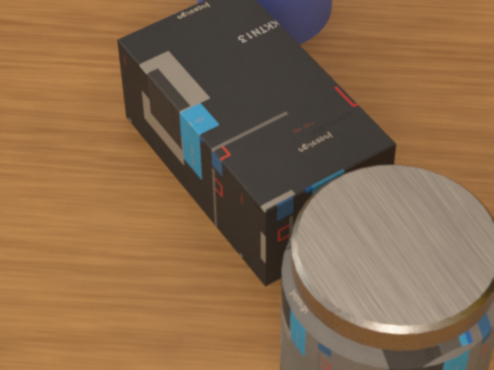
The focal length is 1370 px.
sensor-to-jar at (389, 275) distance ... 50.1 cm.
dist the box at (244, 121) to the spot at pixel (347, 356) ... 16.9 cm.
the box at (244, 121) distance from viewpoint ... 63.8 cm.
the spot at pixel (187, 1) distance from lens ... 77.6 cm.
estimated depth of the spot at pixel (214, 204) ... 65.8 cm.
depth gap the spot at pixel (126, 85) vs the spot at pixel (447, 203) ... 17.2 cm.
line length the jar at (389, 275) to the spot at pixel (370, 304) ... 1.5 cm.
the spot at pixel (347, 356) depth ... 50.2 cm.
